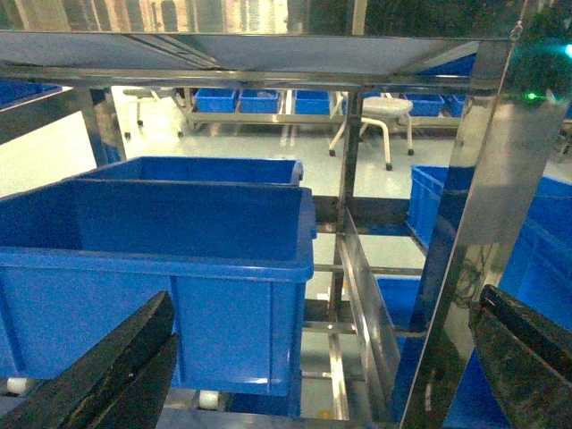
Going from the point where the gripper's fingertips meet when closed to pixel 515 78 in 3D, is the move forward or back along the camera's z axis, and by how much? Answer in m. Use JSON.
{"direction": "forward", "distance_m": 0.077}

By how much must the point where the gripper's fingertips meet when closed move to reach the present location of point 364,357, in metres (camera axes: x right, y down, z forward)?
(0.100, 0.188, 0.461)

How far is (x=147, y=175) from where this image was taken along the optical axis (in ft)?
3.305

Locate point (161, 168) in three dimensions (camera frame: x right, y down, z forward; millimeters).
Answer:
(-370, -152, 1005)

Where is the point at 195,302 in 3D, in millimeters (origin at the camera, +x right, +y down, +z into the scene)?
(-100, 81, 366)

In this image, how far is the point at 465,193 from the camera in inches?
8.63

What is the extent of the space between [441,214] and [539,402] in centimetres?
18.4

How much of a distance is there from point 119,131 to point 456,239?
999mm

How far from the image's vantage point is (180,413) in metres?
0.397

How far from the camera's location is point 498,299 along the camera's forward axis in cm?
9.1

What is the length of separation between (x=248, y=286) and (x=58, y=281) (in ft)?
0.649

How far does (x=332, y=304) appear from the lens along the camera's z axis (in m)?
1.278

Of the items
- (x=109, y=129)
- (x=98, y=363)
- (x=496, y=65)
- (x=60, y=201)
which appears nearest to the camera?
(x=98, y=363)

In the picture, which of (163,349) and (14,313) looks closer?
(163,349)

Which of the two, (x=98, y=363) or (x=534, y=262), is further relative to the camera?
(x=534, y=262)

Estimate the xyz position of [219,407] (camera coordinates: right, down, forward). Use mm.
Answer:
(-86, 213, 413)

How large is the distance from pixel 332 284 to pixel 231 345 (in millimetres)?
849

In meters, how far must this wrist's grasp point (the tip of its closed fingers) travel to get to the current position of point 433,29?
0.144

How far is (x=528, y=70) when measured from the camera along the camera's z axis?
17.4cm

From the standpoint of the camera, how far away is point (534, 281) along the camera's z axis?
1.409ft

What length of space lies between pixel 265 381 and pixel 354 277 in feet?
1.292

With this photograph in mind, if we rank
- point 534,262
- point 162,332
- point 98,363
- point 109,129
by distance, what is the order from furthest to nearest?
point 109,129 > point 534,262 > point 162,332 > point 98,363

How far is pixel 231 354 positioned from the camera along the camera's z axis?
1.282ft

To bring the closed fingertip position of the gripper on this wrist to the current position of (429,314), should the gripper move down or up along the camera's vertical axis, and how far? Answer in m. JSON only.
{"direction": "down", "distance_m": 0.046}

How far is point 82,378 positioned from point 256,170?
3.197 ft

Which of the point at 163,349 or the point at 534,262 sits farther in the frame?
the point at 534,262

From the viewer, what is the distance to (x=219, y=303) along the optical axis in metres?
0.365
